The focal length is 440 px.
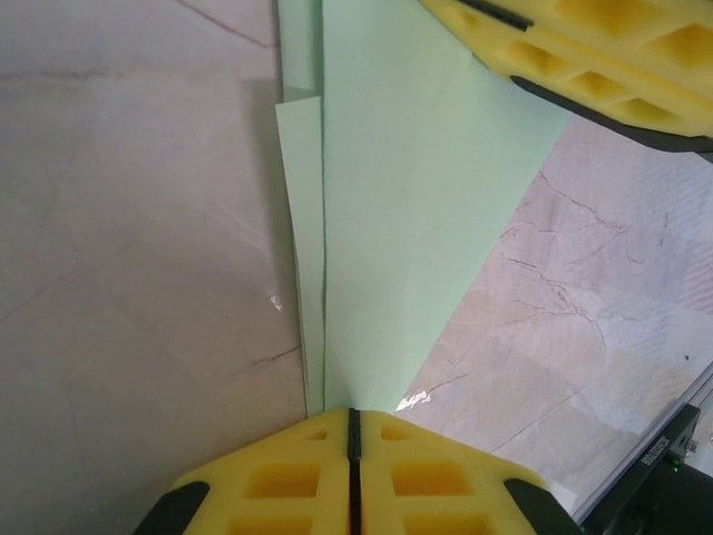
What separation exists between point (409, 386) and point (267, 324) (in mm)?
46

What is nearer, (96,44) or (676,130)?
(96,44)

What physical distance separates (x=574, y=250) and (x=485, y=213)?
5.8 cm

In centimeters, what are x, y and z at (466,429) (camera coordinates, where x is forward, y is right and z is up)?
(13.0, 3.5, -4.8)

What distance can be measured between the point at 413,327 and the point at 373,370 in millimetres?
14

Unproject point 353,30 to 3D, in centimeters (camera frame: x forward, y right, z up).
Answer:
(6.7, 0.1, 3.7)

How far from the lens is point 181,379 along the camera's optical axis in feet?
0.218

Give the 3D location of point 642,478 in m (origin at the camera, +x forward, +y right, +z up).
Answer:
(0.290, 0.196, -0.141)

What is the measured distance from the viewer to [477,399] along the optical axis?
0.129 m

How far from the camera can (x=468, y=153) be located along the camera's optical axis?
0.094 m

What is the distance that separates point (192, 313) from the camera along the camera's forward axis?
2.55 inches

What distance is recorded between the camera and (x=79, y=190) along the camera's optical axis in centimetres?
5.1

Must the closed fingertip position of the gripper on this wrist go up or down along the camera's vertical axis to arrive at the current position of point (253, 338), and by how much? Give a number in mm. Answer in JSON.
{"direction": "up", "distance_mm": 24}

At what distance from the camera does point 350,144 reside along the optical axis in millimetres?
74

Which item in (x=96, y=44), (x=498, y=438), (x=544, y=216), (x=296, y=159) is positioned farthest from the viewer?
(x=498, y=438)

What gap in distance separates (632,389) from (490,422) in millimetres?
156

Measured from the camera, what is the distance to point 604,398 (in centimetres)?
21.4

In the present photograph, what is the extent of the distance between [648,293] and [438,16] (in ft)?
0.656

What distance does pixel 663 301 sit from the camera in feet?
0.767

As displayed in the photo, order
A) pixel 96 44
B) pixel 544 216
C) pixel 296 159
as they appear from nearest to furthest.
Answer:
1. pixel 96 44
2. pixel 296 159
3. pixel 544 216

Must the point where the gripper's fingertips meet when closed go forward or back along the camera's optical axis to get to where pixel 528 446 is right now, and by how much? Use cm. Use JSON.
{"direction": "forward", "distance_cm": 7.4}

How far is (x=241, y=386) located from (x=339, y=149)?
43 millimetres

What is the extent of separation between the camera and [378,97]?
74 mm

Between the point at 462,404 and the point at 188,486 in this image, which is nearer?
the point at 188,486

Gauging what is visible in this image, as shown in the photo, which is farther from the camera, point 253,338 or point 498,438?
point 498,438

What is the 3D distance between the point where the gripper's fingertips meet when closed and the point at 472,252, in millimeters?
50

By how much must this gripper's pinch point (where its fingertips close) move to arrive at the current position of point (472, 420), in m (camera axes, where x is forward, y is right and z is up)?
(0.039, 0.036, -0.011)
